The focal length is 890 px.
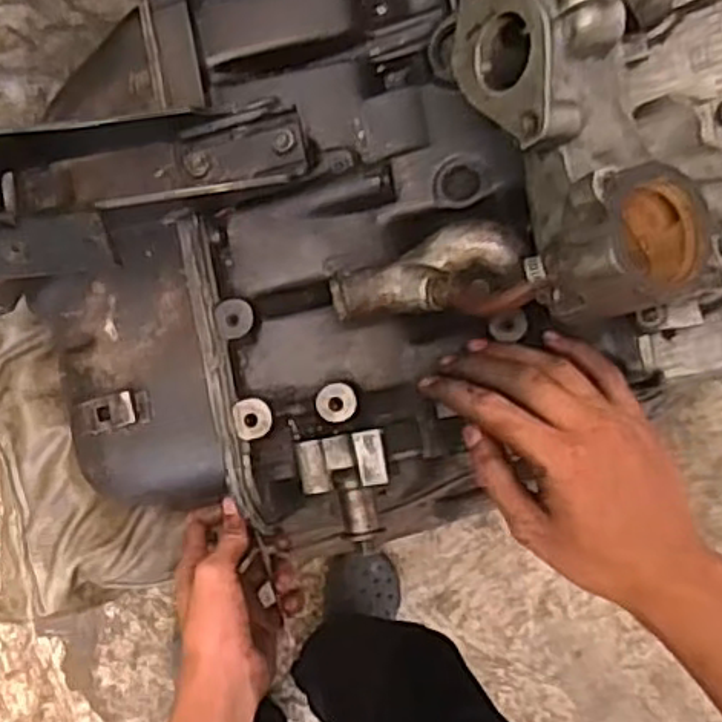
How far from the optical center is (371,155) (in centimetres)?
55.3

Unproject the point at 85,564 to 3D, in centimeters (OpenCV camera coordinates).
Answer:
(-20.9, 15.5, 64.1)

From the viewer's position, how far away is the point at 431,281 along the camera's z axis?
19.59 inches

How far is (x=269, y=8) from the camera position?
1.827 ft

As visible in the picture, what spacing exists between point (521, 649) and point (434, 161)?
3.043 ft

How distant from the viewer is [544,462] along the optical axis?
1.508 ft

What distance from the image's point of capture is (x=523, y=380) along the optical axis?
484 millimetres

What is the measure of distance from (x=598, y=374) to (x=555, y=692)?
3.056 ft

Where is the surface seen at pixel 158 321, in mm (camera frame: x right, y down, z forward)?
(-129, -25, 555)

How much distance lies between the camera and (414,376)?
542 millimetres

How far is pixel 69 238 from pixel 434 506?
0.42m

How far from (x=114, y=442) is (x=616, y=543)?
298 millimetres

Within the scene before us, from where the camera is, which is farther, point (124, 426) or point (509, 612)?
point (509, 612)

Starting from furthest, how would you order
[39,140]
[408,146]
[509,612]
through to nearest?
[509,612] > [408,146] > [39,140]

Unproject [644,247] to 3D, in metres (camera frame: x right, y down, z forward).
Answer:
(0.129, -0.052, 0.479)

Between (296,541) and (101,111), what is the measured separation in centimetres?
35.6

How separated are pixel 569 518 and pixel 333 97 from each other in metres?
0.28

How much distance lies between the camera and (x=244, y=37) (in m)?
0.56

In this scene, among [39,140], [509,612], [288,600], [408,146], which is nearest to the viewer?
[39,140]

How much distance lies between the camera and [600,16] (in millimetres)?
431

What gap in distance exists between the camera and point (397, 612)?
1265mm

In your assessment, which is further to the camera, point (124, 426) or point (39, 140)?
point (124, 426)

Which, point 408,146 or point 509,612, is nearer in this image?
point 408,146
